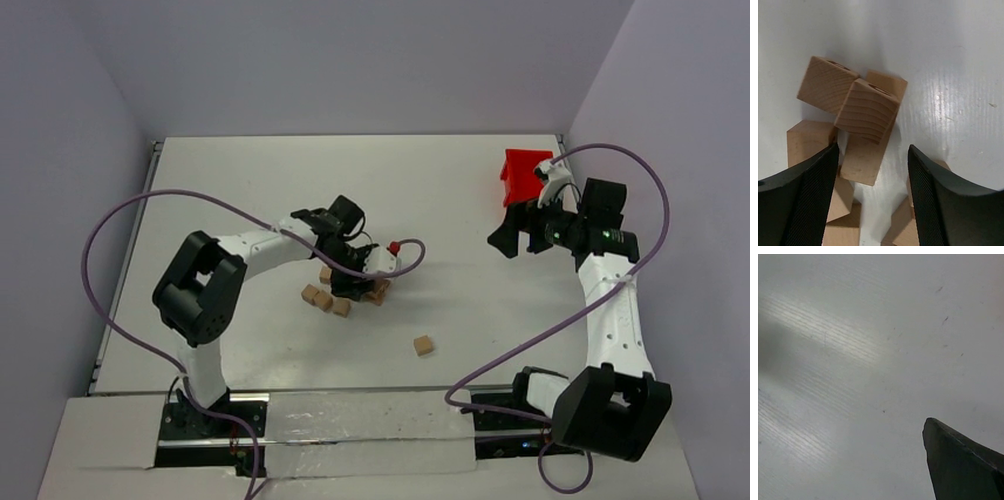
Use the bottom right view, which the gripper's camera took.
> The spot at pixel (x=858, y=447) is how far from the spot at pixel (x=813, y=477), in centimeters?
6.7 cm
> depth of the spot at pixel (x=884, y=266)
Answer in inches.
14.1 in
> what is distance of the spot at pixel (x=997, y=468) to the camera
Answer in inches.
3.4 in
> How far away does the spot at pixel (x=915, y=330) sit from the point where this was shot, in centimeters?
34.3 cm
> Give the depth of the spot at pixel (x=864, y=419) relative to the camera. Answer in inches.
13.3 in
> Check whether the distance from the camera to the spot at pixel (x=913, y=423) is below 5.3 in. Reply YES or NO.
NO
